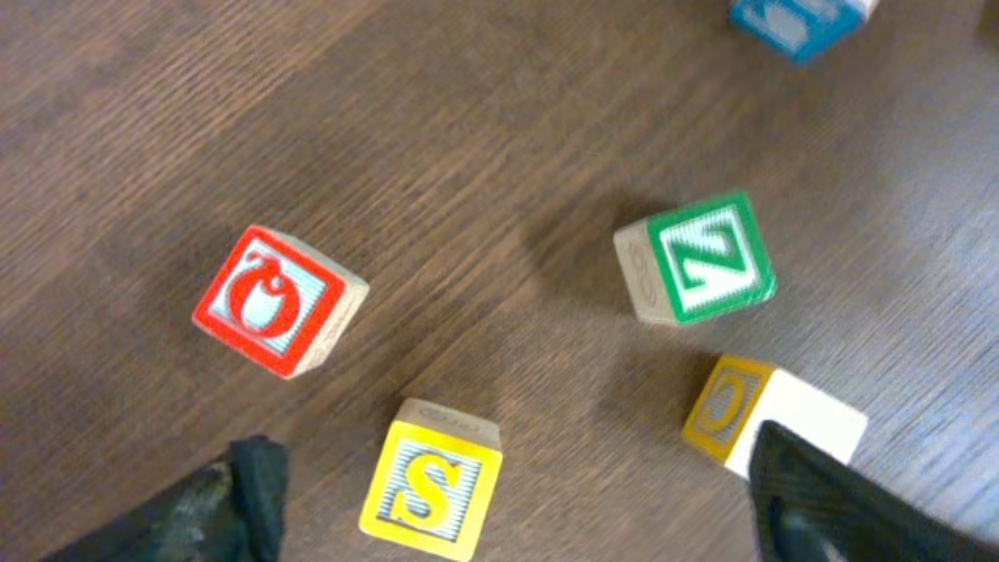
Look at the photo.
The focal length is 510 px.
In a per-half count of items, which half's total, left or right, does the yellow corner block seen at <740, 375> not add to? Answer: left
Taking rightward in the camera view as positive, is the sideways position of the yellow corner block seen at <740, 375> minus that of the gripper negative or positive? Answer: positive
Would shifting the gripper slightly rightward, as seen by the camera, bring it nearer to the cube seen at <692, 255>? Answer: yes
